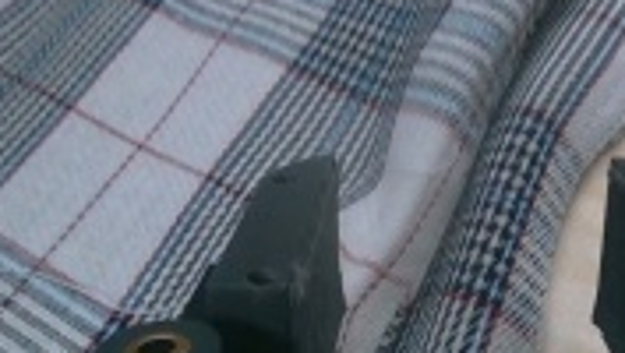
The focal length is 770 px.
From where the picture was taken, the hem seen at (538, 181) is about 138 mm away.
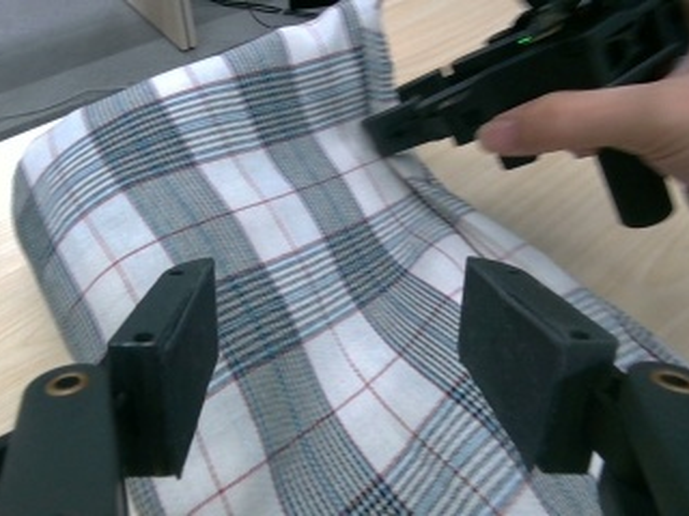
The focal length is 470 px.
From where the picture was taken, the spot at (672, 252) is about 292 mm away.
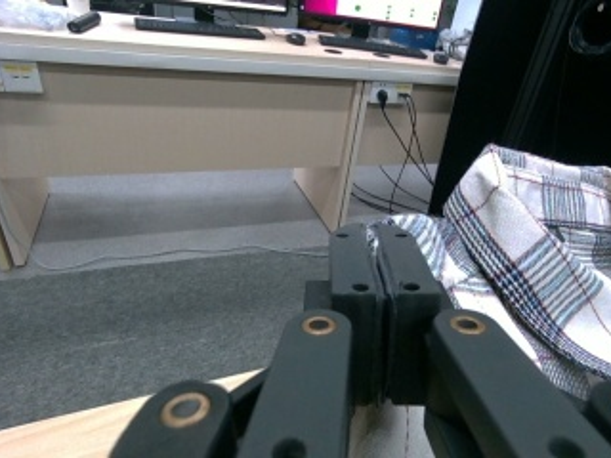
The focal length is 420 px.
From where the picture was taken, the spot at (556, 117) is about 1264 mm away.
